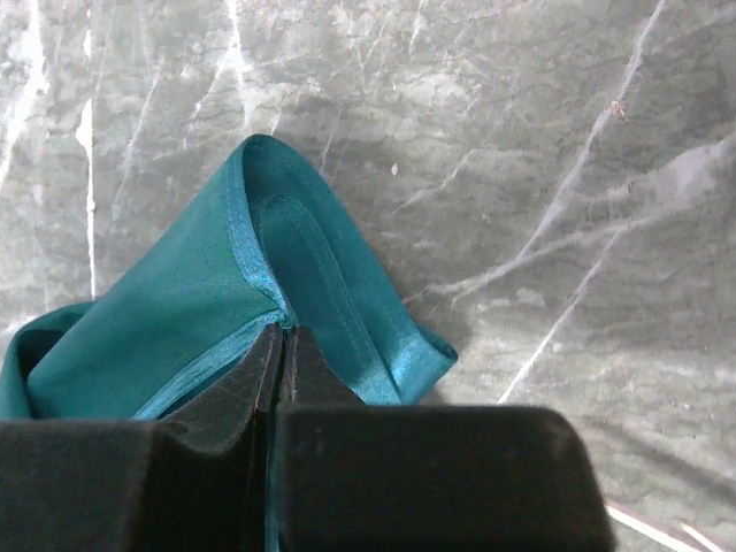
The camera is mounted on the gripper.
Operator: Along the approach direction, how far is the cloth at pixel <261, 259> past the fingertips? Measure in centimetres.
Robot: 2.2 centimetres
